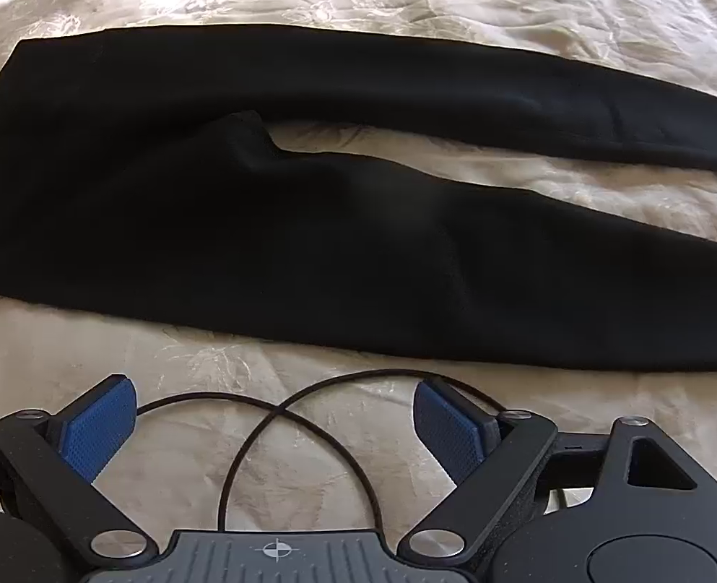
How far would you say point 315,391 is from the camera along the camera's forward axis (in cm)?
30.9

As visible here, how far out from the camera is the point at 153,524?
0.873 feet

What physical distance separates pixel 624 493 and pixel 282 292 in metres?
0.280

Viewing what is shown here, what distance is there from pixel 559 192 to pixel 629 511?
0.342 m

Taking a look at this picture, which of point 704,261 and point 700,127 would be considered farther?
point 700,127

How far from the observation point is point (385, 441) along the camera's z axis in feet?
0.971

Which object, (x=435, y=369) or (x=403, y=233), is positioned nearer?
(x=435, y=369)

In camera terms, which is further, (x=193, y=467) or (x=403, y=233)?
(x=403, y=233)

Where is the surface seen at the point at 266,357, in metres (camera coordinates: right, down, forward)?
(-0.055, 0.040, 0.318)

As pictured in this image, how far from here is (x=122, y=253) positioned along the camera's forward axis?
1.127 ft

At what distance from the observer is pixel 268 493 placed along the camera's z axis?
280 millimetres

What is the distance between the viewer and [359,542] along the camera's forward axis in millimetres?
65

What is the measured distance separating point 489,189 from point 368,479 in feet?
0.700

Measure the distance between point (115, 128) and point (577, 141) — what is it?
372 millimetres

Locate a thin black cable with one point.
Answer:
[326,438]

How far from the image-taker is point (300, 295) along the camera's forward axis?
335 mm

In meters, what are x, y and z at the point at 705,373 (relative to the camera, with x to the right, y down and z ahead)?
(0.245, 0.059, 0.316)

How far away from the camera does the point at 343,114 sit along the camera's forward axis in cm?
40.1
